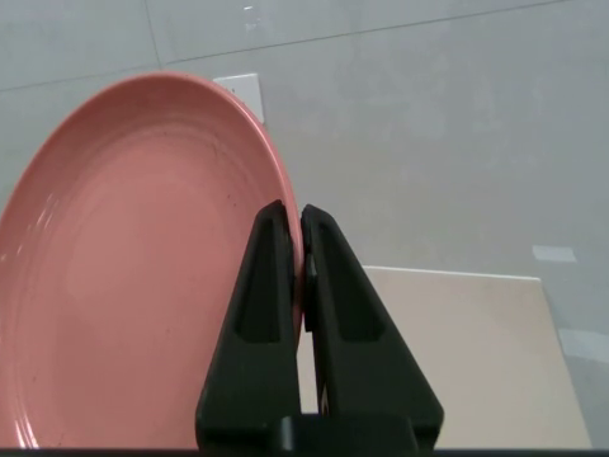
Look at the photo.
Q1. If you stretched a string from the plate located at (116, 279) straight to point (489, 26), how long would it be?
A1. ~0.569 meters

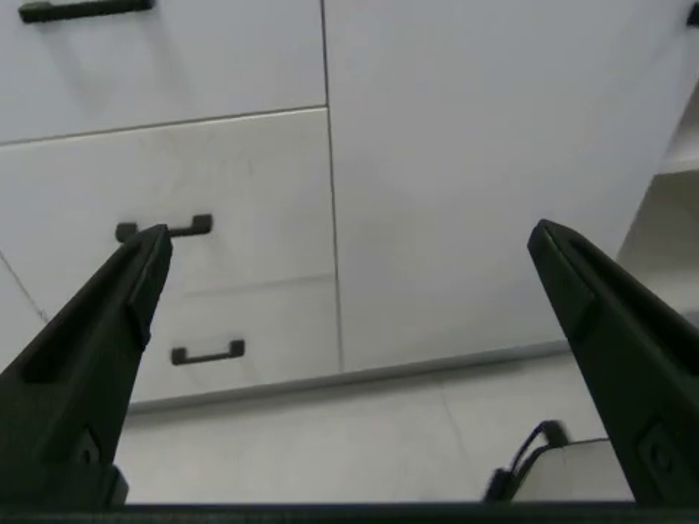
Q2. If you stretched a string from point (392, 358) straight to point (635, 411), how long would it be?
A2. ~0.652 meters

